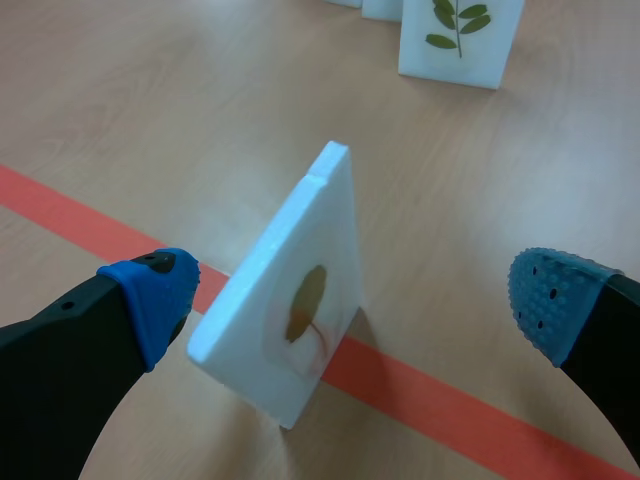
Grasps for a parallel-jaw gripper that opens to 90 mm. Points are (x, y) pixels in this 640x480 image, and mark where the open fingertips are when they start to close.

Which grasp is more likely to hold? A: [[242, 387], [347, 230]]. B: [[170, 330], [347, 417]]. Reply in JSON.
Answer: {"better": "B", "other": "too_narrow"}

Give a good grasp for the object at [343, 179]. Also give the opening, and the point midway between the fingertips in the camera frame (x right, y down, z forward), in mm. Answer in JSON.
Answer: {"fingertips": [[206, 425], [366, 206]], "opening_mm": 76, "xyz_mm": [-7, 14, 108]}

